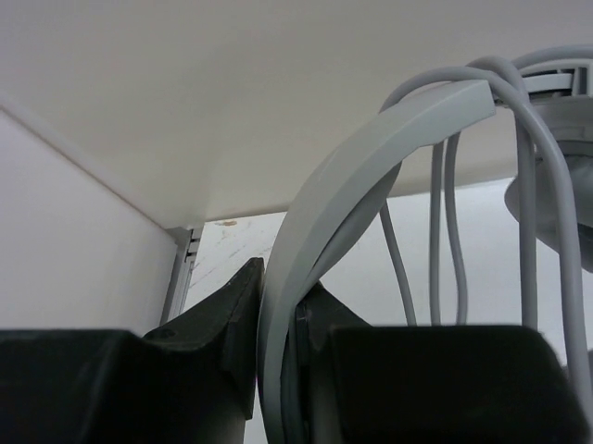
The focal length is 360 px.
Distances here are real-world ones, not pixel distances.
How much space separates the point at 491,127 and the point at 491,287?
192 millimetres

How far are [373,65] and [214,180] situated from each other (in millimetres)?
301

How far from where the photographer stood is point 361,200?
103 mm

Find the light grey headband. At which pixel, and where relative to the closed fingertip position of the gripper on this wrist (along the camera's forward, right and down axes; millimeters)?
(371, 157), offset (-57, 24, -34)

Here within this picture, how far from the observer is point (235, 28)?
34.5cm

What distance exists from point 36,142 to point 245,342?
0.579 m

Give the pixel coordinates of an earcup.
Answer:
(561,129)

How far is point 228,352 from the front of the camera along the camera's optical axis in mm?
65

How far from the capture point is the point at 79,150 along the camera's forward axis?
527 mm

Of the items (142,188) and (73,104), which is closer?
(73,104)

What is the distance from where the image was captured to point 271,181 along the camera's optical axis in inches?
21.80

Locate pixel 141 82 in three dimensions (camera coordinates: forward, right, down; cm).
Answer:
(41.1, -18.0, -16.5)

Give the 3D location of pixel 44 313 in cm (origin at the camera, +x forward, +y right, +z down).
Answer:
(49.3, -35.0, 11.8)

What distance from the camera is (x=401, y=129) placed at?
9.3 cm

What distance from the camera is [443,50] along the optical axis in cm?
34.7

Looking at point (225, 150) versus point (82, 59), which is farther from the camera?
point (225, 150)

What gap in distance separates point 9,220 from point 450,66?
56.3 centimetres

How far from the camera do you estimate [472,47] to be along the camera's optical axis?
1.124 feet

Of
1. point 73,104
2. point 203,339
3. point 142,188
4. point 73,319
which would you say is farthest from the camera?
point 142,188
